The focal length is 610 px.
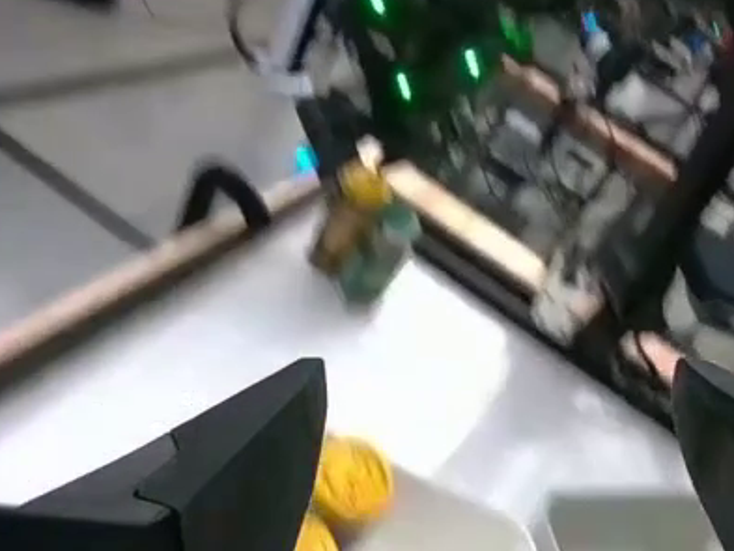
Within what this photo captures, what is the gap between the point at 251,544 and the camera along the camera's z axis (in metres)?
0.077

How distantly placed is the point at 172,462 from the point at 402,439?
467 mm

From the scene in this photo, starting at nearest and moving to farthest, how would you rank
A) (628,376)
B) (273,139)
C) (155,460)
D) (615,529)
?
(155,460), (615,529), (628,376), (273,139)

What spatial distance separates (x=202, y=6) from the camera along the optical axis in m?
3.189

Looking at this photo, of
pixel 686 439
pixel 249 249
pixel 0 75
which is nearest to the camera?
pixel 686 439

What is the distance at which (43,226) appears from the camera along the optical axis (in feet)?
5.589

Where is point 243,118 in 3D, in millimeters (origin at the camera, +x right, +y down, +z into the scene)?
(-485, -631, 2535)

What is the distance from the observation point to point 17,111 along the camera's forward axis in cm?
201.5

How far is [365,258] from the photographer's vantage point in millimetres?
585

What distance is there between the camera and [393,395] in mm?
551

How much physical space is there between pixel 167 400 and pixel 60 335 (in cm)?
8.6

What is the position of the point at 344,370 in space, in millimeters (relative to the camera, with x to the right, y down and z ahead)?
(-18, 86, 551)

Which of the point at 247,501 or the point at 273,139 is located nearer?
the point at 247,501

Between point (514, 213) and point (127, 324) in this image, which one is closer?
point (127, 324)

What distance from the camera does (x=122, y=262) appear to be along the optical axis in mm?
1711

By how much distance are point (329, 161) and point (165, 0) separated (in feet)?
9.832

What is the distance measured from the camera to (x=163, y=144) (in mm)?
2188

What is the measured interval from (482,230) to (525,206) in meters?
1.907

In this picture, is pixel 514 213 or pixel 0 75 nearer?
pixel 0 75

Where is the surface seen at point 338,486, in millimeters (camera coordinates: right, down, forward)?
(-14, 113, 328)

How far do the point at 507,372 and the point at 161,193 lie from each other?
159.8 centimetres

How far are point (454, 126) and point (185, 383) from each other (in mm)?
301

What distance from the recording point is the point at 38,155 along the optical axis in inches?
74.81
